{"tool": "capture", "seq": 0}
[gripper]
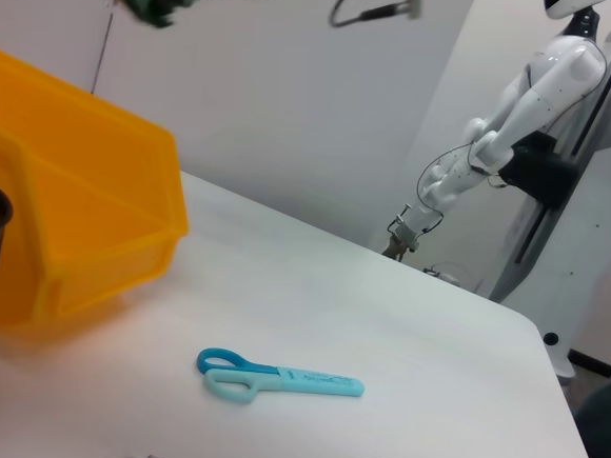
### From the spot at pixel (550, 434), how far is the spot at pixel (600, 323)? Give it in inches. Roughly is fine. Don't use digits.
ninety-eight inches

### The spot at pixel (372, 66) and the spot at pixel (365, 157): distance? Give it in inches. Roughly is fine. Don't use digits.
four inches

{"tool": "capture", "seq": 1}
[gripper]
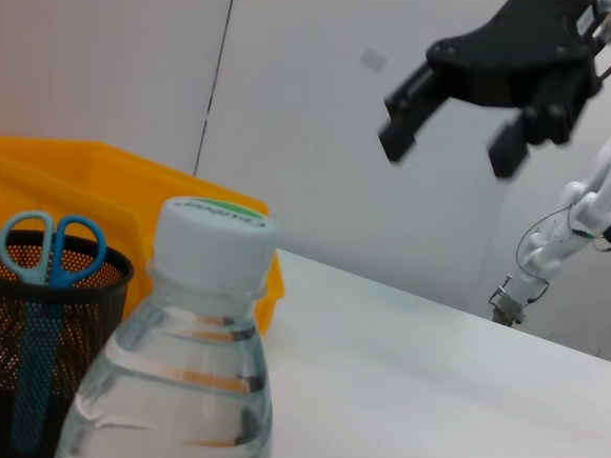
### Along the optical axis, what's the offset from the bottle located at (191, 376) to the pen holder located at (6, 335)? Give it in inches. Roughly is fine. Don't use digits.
five inches

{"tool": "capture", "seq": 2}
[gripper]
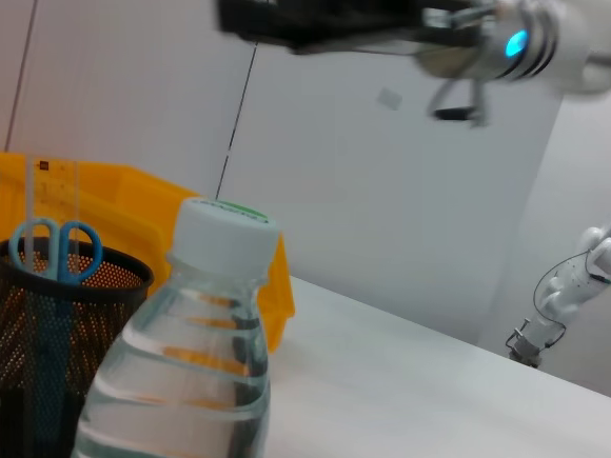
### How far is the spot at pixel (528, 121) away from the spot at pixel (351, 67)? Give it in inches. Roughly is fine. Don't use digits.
nine inches

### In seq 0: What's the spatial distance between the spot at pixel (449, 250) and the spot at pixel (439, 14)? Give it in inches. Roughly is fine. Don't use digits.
sixty-seven inches

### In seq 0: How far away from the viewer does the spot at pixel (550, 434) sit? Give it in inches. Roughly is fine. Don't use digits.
twenty inches

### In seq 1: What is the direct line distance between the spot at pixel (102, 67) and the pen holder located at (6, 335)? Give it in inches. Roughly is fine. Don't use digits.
fifteen inches

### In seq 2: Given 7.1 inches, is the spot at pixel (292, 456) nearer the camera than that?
no

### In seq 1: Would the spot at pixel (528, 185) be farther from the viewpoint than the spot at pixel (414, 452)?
yes

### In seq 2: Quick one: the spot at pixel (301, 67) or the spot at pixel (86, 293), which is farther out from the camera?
the spot at pixel (301, 67)

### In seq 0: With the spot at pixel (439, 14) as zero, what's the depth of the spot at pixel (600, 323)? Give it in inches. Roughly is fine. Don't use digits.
seventy-eight inches

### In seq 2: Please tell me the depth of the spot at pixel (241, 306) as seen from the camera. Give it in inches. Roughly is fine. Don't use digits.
eight inches

